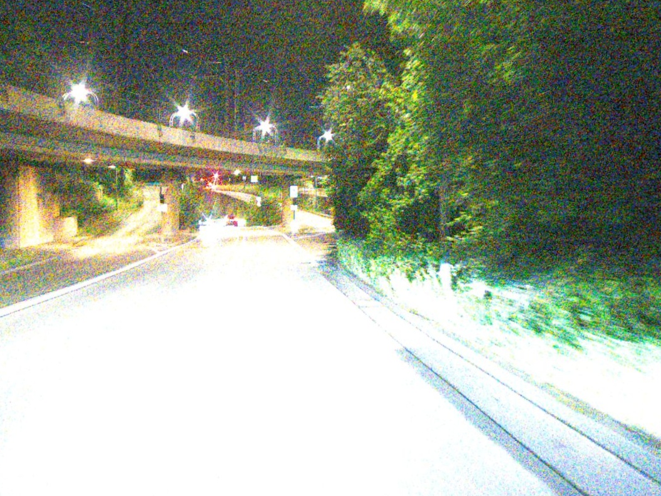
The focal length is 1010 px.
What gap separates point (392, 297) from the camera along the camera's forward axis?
20.5 m

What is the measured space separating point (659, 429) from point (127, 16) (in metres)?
64.5

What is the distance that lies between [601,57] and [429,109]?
8.16 ft

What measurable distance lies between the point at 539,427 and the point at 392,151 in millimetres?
15011

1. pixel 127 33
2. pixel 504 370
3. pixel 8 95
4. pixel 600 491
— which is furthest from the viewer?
pixel 127 33

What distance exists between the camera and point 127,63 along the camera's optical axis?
67550 millimetres

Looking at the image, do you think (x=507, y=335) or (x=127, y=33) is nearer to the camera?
(x=507, y=335)

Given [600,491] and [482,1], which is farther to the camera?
[482,1]

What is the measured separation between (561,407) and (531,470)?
6.87 ft

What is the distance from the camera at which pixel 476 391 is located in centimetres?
984

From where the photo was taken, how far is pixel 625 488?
6.22 meters

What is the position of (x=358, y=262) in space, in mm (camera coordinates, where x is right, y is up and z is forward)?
(835, -409, 30627)

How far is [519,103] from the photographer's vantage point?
425 inches

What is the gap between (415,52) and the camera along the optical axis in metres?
13.4

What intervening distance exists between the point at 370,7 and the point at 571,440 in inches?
270

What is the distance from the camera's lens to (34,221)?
59.5 metres

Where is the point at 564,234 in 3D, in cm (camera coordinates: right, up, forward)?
(334, 18, 1456)

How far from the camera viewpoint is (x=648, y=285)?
40.7 feet

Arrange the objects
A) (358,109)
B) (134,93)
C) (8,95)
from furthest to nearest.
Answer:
(134,93) → (8,95) → (358,109)

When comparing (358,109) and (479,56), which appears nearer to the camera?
(479,56)

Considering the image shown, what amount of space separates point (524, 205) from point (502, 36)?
2.01 m

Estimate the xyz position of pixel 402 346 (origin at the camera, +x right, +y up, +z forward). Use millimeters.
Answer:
(970, -1254, 13668)

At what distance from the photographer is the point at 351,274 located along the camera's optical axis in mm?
30087
